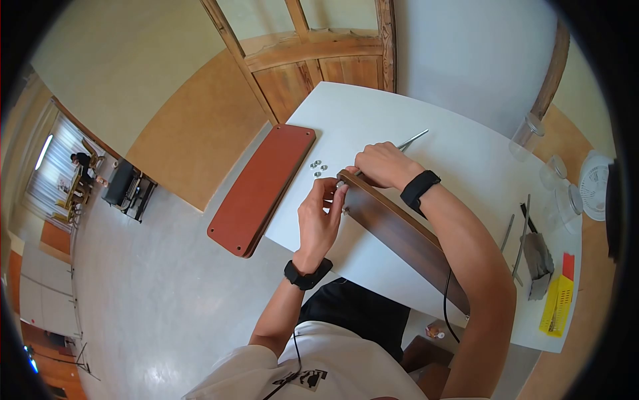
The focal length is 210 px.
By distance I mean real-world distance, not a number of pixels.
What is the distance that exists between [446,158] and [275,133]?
1.640 feet

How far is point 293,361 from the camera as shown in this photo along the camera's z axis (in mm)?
319

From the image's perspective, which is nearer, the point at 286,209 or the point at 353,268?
the point at 353,268

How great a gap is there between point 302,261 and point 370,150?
0.744 ft

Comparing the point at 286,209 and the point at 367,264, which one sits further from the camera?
the point at 286,209

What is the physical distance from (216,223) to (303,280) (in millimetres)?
298

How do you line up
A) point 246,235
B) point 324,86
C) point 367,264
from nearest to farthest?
point 367,264 → point 246,235 → point 324,86

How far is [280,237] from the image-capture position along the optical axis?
48.1cm

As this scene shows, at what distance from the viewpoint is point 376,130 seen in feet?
1.747

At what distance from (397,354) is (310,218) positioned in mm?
496

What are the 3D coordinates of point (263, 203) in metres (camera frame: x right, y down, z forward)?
(-0.108, -0.016, 0.492)

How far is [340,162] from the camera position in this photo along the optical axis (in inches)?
20.37

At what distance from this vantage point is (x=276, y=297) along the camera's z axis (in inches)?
14.09

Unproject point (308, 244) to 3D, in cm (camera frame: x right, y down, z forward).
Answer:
(-0.1, 5.6, 33.7)

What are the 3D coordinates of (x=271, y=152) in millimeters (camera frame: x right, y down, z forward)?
(-102, -162, 549)

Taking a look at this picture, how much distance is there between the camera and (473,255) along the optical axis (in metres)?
0.178

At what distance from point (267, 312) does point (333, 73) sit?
1.095m

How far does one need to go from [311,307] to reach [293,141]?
0.486 m

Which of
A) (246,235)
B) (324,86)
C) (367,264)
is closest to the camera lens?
(367,264)

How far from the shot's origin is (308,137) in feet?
1.800

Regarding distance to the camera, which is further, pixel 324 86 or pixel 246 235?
pixel 324 86

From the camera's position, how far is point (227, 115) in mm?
1516

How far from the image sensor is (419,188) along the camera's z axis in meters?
0.254
